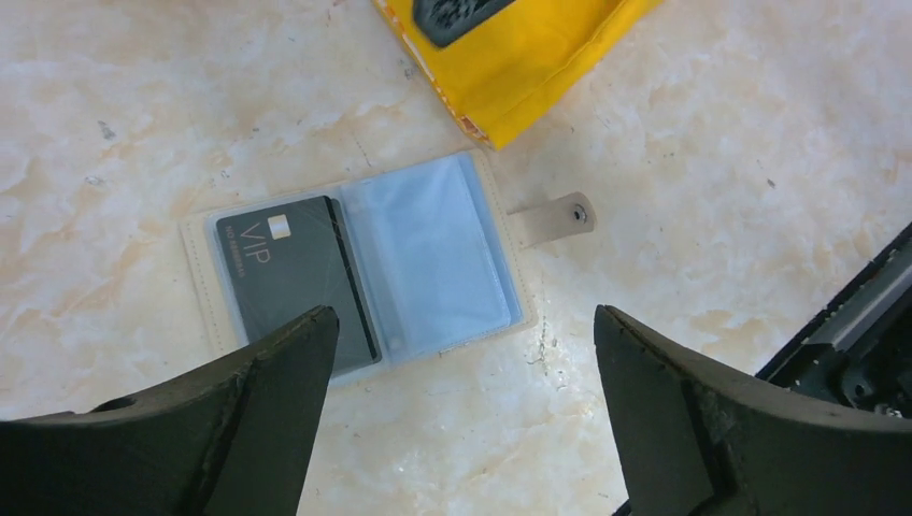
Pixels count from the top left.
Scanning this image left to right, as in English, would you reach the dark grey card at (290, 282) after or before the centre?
Before
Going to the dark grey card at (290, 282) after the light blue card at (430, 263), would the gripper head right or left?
Left
